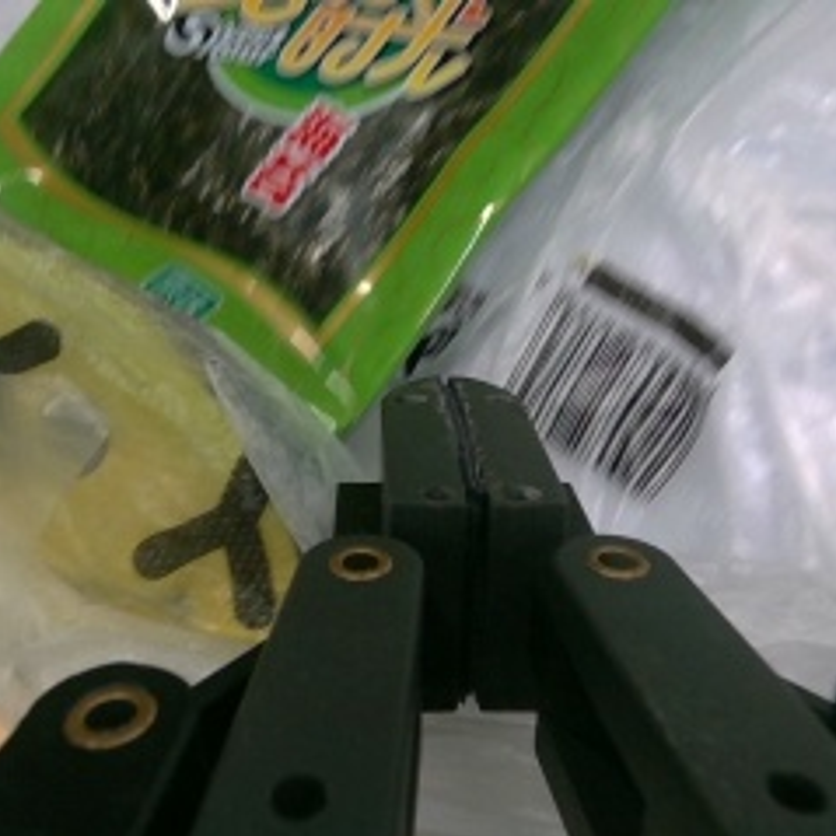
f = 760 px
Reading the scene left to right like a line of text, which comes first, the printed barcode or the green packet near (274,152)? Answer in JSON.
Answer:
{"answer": "the green packet"}
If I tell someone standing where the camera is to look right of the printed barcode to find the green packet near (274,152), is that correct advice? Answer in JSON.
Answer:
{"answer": "no"}
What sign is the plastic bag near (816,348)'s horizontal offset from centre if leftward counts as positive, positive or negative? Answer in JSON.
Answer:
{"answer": "negative"}
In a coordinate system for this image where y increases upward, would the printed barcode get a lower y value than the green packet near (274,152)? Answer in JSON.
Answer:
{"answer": "yes"}
